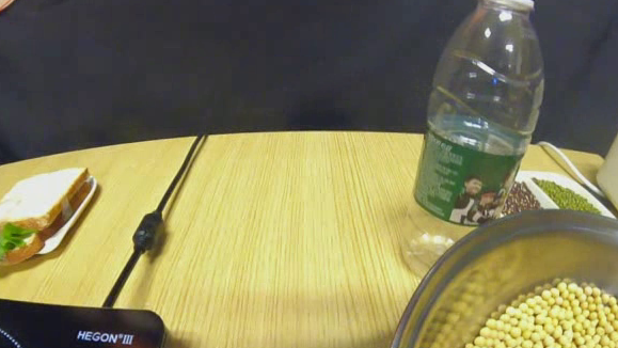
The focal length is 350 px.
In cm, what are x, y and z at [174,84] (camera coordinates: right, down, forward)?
(-18.1, -14.4, 42.1)

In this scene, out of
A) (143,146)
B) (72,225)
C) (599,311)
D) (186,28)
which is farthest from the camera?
(143,146)

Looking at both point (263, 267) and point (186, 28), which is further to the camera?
point (186, 28)

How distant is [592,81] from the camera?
365 millimetres

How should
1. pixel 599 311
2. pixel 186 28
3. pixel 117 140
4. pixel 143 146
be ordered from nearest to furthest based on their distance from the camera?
pixel 599 311
pixel 186 28
pixel 143 146
pixel 117 140

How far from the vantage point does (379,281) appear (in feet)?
0.712

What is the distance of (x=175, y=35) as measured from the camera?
0.375 meters

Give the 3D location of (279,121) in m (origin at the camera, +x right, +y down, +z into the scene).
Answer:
(-0.042, -0.084, 0.463)

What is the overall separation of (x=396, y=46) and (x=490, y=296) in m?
0.342

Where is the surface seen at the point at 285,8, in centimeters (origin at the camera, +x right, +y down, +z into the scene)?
(-3.1, -22.7, 35.6)

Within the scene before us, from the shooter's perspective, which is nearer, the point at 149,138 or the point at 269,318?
the point at 269,318

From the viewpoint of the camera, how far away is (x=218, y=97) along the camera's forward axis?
43.6 centimetres

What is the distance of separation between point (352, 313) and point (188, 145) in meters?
0.324

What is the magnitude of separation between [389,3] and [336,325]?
1.255 feet

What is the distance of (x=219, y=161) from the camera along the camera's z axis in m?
0.376

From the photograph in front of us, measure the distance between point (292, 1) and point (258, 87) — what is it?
13.5 centimetres

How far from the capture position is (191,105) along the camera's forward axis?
0.443 m

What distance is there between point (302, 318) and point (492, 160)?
6.08 inches

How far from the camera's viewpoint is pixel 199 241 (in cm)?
25.5

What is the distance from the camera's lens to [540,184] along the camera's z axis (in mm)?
307

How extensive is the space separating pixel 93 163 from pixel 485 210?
0.449m

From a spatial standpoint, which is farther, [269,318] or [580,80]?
[580,80]

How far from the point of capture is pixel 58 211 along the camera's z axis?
247 millimetres
